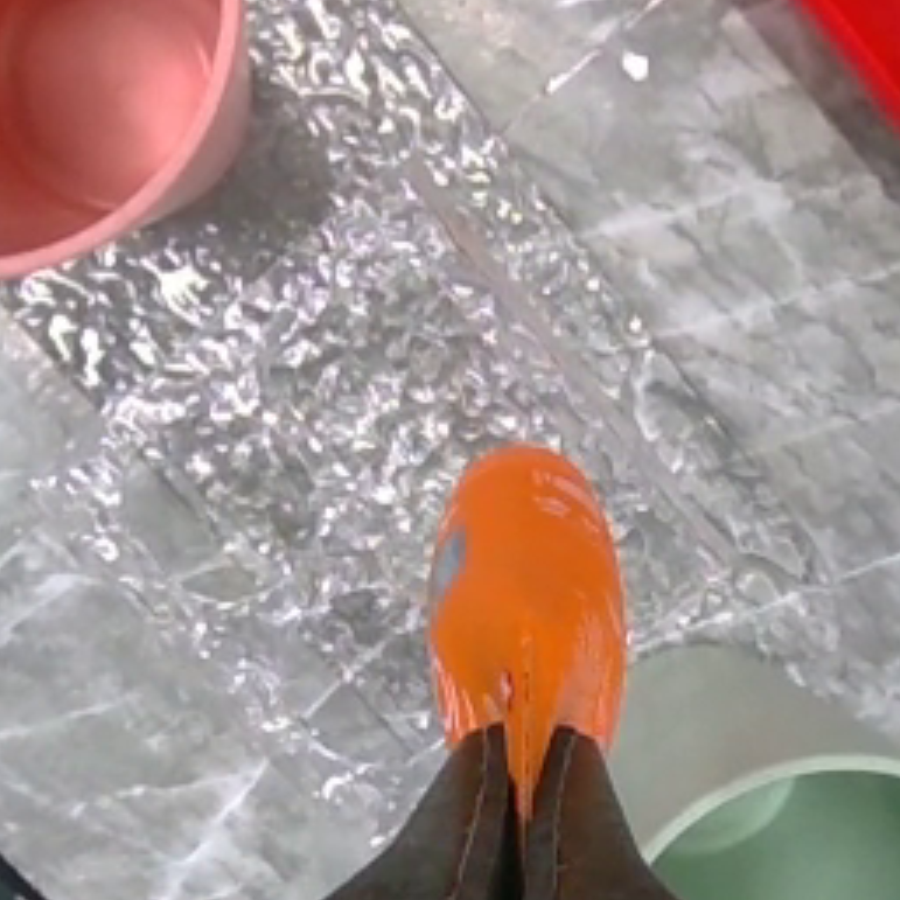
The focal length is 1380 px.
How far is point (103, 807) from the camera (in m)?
0.362
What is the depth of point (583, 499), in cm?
20.2
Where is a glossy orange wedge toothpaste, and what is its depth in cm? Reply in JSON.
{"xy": [523, 604], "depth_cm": 16.8}
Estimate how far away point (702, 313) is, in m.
0.348
